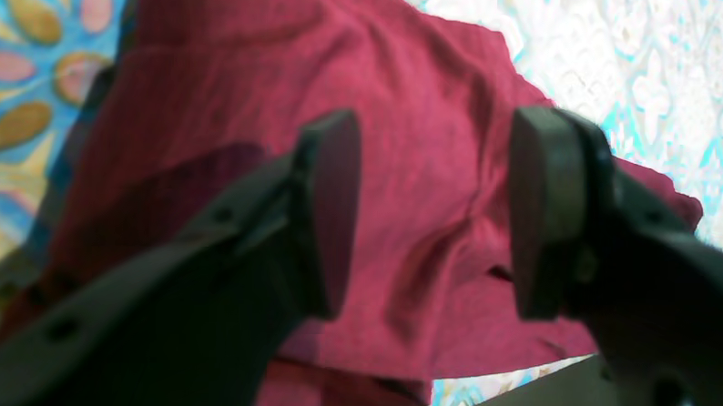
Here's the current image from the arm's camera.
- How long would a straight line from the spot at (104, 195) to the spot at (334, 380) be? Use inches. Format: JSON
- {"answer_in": 4.7}
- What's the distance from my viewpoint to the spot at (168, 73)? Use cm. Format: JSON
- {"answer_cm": 15.3}
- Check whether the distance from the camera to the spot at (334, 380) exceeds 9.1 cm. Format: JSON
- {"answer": true}
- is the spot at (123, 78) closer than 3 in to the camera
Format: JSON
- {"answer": false}
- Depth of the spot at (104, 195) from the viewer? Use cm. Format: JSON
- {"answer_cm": 15.2}
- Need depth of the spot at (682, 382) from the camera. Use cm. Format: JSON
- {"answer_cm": 6.4}
